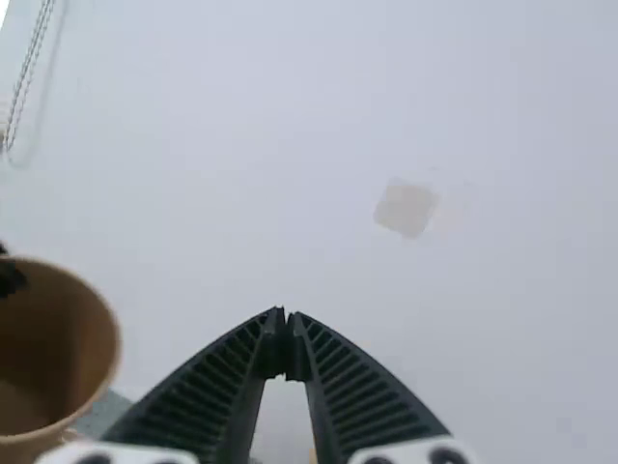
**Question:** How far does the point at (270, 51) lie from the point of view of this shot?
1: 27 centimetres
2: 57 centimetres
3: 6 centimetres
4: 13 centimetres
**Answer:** 2

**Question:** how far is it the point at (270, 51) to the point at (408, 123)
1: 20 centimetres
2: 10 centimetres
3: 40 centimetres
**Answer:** 1

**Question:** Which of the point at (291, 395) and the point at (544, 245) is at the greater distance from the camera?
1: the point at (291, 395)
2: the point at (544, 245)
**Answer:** 1

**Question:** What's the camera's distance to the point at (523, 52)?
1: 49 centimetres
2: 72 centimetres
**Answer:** 1

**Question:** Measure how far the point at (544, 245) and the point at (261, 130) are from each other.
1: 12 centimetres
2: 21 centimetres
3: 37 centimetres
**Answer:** 3

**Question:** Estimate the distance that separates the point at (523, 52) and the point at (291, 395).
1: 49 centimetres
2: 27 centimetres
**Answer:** 1

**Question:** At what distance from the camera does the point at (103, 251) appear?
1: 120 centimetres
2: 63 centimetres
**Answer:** 2

